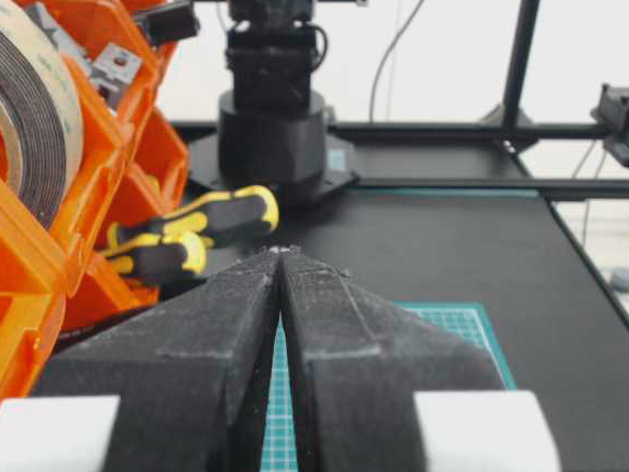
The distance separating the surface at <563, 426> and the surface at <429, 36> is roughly 60 inches.
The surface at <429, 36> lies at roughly 75 inches from the camera.
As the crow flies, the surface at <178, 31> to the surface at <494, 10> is 64 inches.
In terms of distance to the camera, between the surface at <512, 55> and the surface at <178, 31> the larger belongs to the surface at <512, 55>.
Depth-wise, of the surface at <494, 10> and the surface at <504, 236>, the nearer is the surface at <504, 236>.
